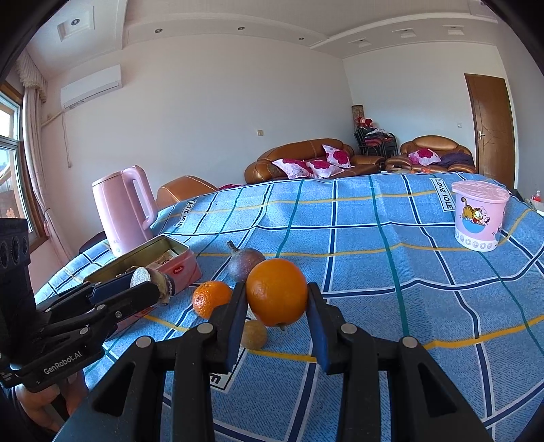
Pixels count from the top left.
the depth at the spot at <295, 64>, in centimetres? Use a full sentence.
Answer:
In camera coordinates, the spot at <295, 64> has a depth of 268.0 centimetres.
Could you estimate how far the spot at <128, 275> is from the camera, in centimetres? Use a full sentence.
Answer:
From where the picture was taken, the spot at <128, 275> is about 15.0 centimetres away.
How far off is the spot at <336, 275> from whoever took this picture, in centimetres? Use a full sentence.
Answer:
The spot at <336, 275> lies at roughly 23.4 centimetres from the camera.
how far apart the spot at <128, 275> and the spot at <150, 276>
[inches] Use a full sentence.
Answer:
Taking depth into account, the spot at <128, 275> and the spot at <150, 276> are 1.3 inches apart.
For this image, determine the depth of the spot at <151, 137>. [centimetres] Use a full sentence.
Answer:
Relative to the camera, the spot at <151, 137> sits at a depth of 187.7 centimetres.
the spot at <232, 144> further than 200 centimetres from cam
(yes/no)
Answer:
yes
